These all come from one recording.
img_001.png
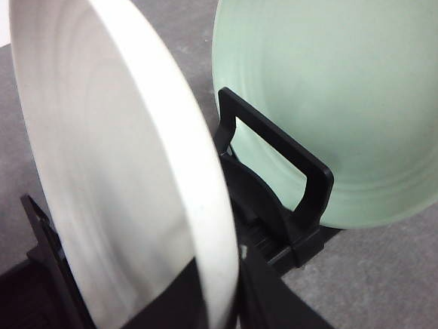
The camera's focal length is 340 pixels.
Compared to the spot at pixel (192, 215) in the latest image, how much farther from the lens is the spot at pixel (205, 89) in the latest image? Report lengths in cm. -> Around 28.7 cm
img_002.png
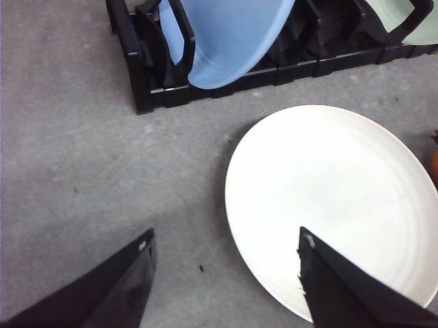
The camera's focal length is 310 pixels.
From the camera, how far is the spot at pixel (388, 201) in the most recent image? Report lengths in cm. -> Around 30.9 cm
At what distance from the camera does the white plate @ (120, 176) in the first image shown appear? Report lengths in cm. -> Around 18.8 cm
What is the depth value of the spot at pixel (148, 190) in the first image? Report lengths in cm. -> Around 17.0 cm
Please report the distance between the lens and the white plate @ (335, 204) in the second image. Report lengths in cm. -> Around 30.0 cm
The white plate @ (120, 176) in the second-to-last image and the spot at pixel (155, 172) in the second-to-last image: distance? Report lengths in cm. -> Around 3.6 cm
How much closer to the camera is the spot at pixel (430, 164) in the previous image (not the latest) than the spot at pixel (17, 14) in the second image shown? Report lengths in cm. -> 15.8 cm
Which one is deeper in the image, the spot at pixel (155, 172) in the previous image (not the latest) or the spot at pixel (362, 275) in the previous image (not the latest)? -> The spot at pixel (362, 275) in the previous image (not the latest)
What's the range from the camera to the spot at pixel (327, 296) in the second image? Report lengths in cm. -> Around 9.4 cm
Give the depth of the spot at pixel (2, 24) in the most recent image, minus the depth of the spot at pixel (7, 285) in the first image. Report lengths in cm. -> 9.3 cm
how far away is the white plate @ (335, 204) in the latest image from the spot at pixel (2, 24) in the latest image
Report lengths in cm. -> Around 39.1 cm
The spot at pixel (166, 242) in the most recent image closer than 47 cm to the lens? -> Yes
